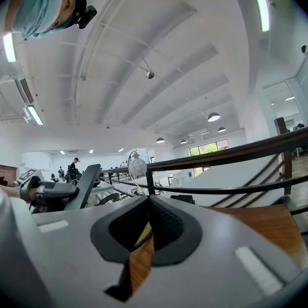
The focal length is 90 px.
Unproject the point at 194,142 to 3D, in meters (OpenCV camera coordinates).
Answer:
(3.260, -0.942, 7.121)

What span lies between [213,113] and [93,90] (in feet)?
16.161

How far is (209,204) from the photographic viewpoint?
5.667 feet

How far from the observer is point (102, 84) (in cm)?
242.7

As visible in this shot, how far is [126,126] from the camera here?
5.663m

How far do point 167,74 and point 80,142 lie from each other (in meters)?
5.176

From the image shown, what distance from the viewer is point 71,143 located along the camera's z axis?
3666 millimetres

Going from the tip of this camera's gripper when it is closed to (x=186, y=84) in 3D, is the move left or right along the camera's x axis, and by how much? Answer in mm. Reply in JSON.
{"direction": "right", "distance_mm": 1386}

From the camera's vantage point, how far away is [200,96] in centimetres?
381.1

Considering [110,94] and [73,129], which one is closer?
[110,94]

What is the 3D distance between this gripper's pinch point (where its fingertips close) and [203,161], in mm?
542

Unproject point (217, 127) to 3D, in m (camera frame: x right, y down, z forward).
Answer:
(4.692, -1.892, 5.897)

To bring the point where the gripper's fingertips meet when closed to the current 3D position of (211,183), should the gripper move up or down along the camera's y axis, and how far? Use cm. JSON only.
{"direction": "down", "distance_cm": 56.2}

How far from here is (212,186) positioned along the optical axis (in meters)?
1.664

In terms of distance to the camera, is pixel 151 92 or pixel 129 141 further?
pixel 129 141

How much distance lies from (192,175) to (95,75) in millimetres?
9224

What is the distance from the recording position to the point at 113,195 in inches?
49.99

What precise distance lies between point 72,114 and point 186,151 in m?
7.986

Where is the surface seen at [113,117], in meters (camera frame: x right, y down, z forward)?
(-2.227, -2.077, 4.620)

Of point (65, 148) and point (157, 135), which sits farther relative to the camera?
point (157, 135)

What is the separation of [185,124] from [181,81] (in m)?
3.469

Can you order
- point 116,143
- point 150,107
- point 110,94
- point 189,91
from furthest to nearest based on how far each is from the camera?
point 116,143, point 150,107, point 189,91, point 110,94

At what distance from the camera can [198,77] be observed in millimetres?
2789

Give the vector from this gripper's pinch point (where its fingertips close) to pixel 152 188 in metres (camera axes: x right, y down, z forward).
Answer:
(0.006, 0.311, 0.816)

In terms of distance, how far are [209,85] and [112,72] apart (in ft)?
13.121

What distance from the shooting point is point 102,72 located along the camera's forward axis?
197.5 cm

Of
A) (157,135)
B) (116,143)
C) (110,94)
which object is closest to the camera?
(110,94)
